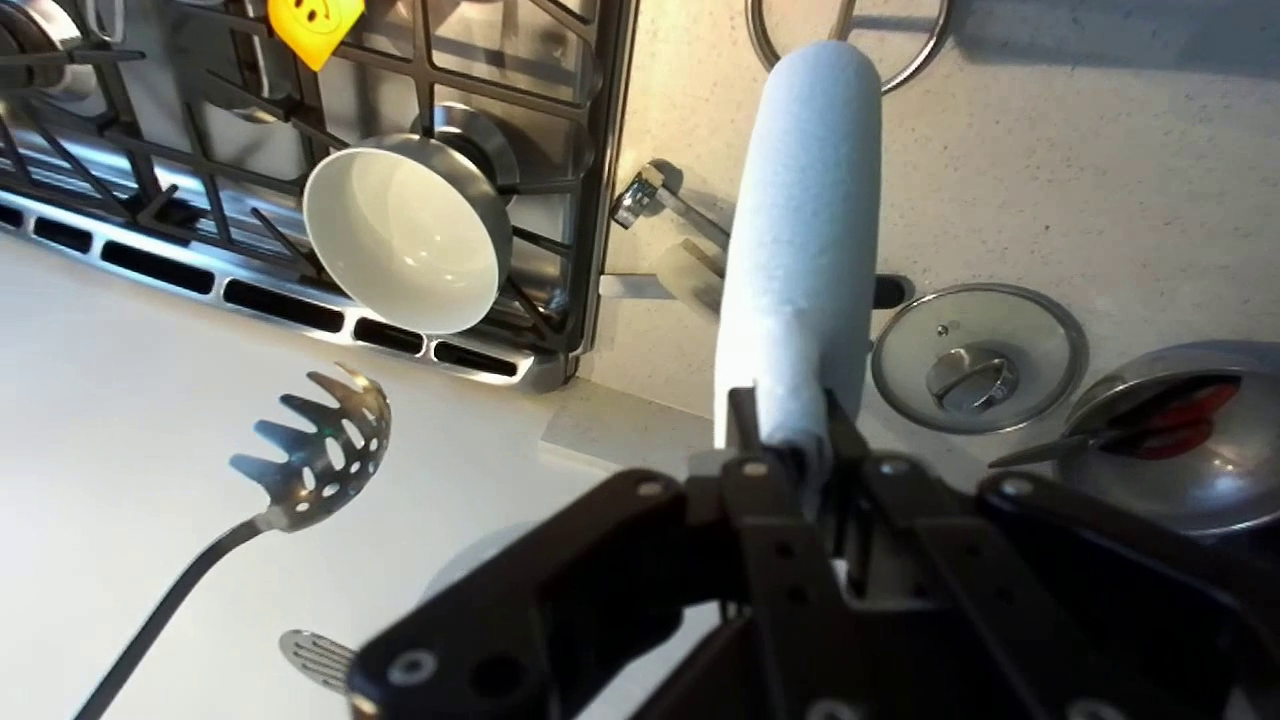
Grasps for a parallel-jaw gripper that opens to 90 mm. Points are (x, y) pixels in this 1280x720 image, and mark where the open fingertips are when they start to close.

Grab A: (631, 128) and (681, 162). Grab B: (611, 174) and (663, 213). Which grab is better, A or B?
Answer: B

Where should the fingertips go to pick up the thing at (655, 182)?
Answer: [[620, 175], [660, 205]]

